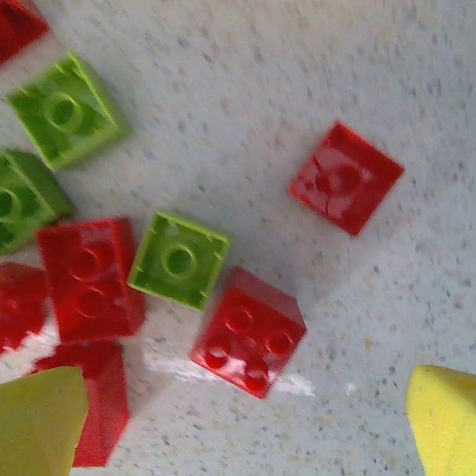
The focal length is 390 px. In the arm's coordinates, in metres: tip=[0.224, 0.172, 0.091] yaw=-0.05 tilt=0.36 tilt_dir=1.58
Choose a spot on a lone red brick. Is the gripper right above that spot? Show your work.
Lone red brick: at (346, 178)
Going straight down, the gripper lands at: (247, 329)
Gap right in the picture ≈ 0.037 m
Gap up in the picture ≈ 0.052 m
Picture right, in the arm's axes = (cos(yaw), sin(yaw)) = (cos(-0.05), sin(-0.05)) = (0.999, -0.050)
Picture up, in the arm's axes = (-sin(yaw), cos(yaw)) = (0.050, 0.999)
Move = gap right · picture right + gap up · picture up = 0.037 · (0.999, -0.050) + 0.052 · (0.050, 0.999) = (0.040, 0.050) m
New position = tip + move = (0.224, 0.172) + (0.040, 0.050) = (0.264, 0.222) m
Length of the move = √(0.040² + 0.050²) = 0.064 m
Lined up (within 0.02 m)? 0.064 ≥ 0.02, so no
